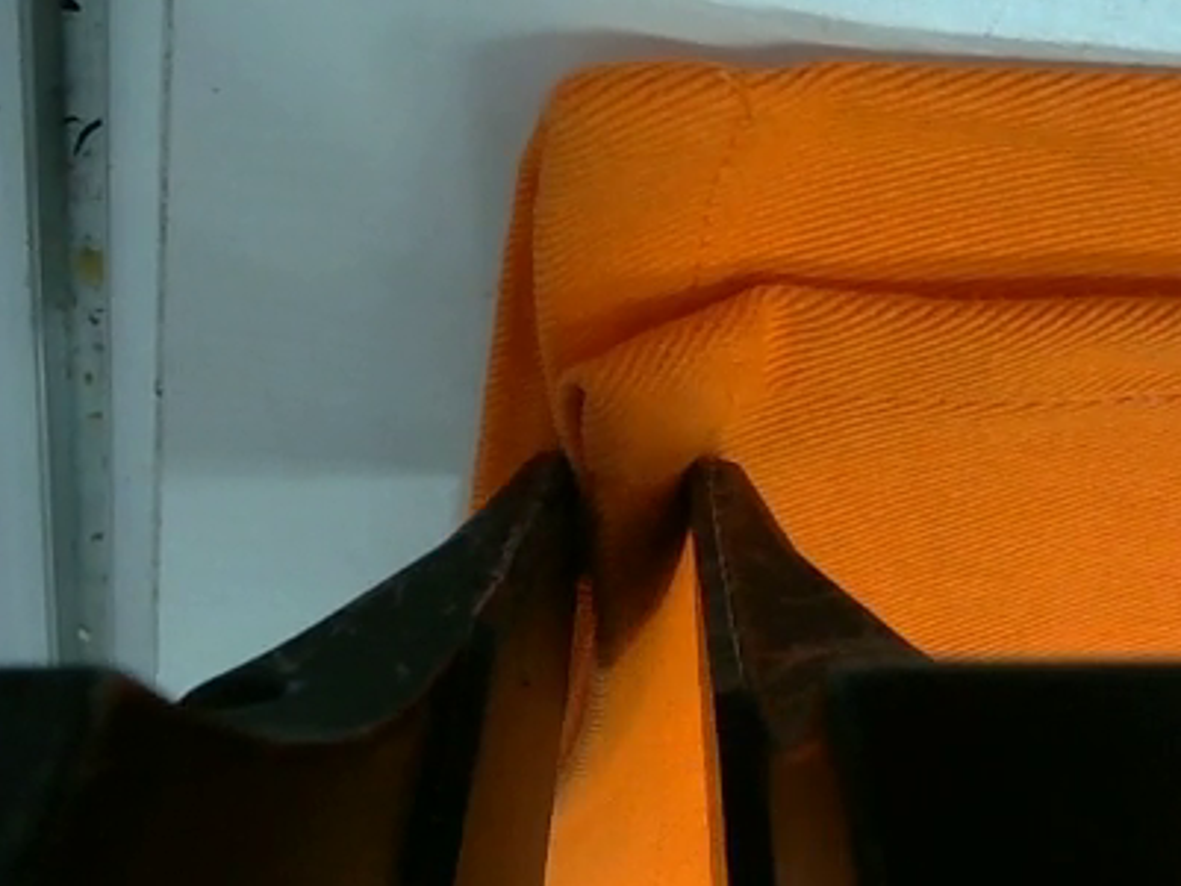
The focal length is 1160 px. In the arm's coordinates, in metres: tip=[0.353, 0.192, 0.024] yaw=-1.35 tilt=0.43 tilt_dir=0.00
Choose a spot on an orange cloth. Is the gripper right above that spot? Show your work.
Orange cloth: at (1094, 360)
Where the gripper would land: (634, 485)
Gap right in the picture ≈ 0.060 m
Gap up in the picture ≈ 0.014 m
Picture right, in the arm's axes = (cos(yaw), sin(yaw)) = (cos(-1.35), sin(-1.35)) = (0.219, -0.976)
Picture up, in the arm's axes = (-sin(yaw), cos(yaw)) = (0.976, 0.219)
Move = gap right * picture right + gap up * picture up = 0.060 * (0.219, -0.976) + 0.014 * (0.976, 0.219) = (0.027, -0.055) m
Target = tip + move = (0.353, 0.192) + (0.027, -0.055) = (0.380, 0.137) m
Distance to move = sqrt(0.027^2 + (-0.055)^2) = 0.061 m
Lined up (within 0.02 m)? 0.061 >= 0.02, so no
